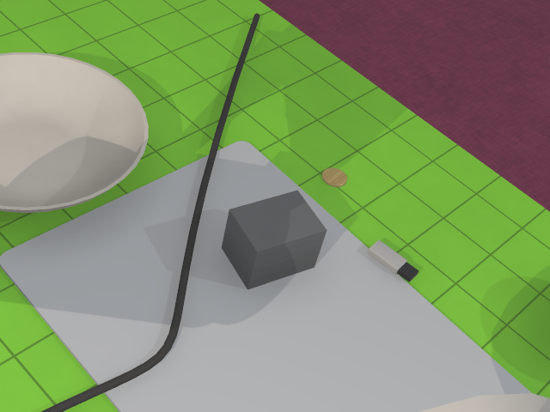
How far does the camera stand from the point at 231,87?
2.495ft

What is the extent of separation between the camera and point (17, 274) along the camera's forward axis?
22.97 inches

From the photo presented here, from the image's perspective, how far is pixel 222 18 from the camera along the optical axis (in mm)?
849

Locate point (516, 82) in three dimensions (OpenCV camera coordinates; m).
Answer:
(0.585, -0.298, 2.004)

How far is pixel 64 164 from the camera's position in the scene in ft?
2.17

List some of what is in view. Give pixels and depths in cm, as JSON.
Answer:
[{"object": "coin", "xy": [334, 177], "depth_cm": 71.2}]

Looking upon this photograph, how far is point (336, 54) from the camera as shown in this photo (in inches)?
76.80

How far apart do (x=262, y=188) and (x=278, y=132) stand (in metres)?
0.08

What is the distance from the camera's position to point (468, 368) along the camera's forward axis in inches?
23.51

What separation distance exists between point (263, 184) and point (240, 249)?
10.1 centimetres

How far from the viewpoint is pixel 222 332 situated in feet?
1.90

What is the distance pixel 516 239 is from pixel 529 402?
0.42 m

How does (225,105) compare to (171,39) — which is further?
(171,39)

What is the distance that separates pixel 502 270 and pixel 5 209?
0.39 metres

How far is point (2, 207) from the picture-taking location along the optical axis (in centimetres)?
57.8

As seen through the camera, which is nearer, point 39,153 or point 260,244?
point 260,244

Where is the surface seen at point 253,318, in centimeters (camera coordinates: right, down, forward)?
(-1.6, 8.0, 59.4)

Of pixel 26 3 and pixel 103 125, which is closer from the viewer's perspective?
pixel 103 125
